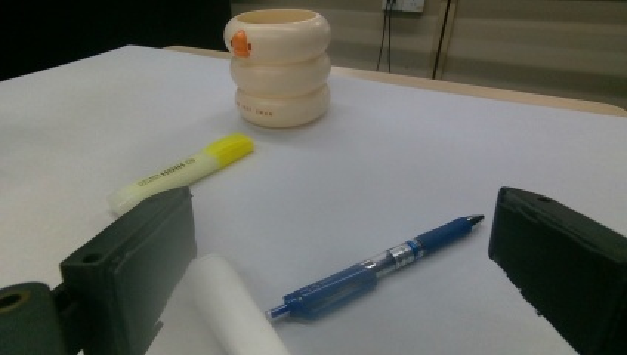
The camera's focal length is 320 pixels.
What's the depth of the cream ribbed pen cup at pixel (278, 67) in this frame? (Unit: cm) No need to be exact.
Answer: 29 cm.
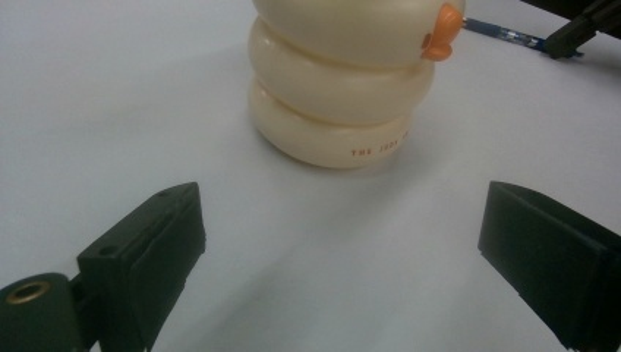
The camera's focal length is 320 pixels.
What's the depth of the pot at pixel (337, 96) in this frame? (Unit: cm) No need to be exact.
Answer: 15 cm.
